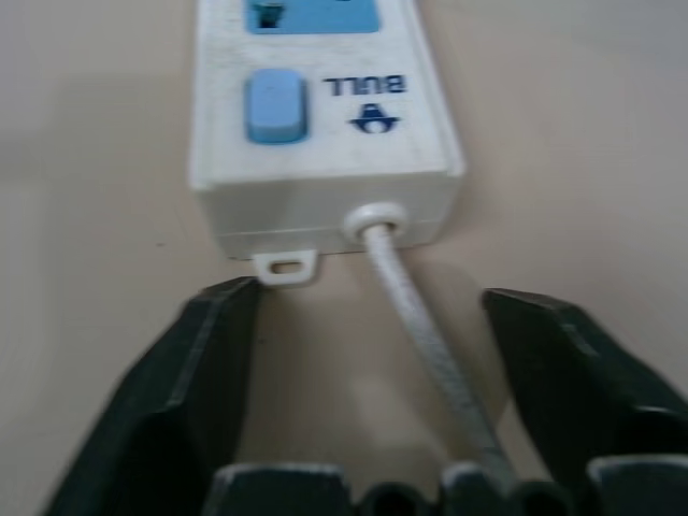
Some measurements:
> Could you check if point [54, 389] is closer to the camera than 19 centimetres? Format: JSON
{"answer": true}
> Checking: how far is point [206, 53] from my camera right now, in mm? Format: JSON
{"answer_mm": 104}
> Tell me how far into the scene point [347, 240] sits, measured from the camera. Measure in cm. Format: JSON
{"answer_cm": 10.6}
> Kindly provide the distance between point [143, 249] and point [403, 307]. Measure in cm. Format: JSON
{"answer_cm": 6.6}
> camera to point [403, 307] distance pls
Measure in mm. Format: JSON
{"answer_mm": 98}
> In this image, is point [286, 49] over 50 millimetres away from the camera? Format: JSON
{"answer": true}
